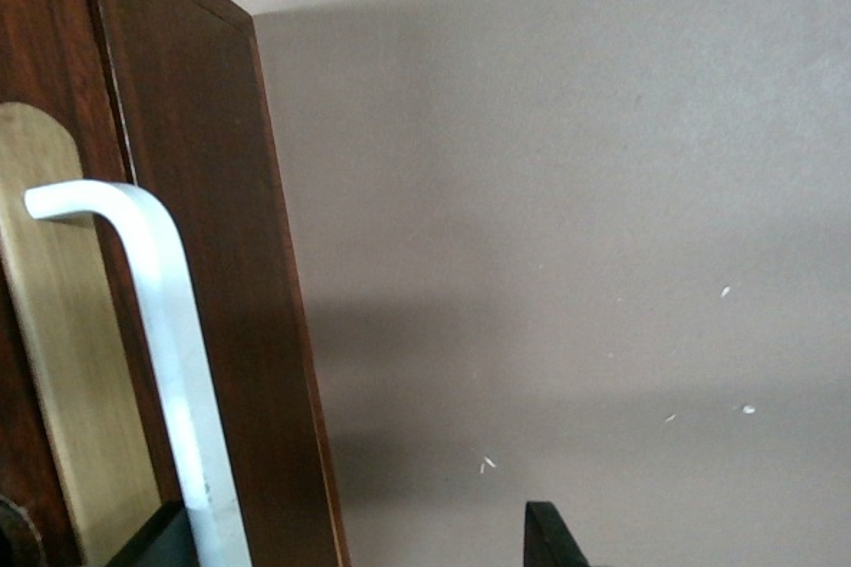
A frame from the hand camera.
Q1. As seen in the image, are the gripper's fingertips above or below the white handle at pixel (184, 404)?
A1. below

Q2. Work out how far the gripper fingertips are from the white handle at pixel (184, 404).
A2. 0.067 m

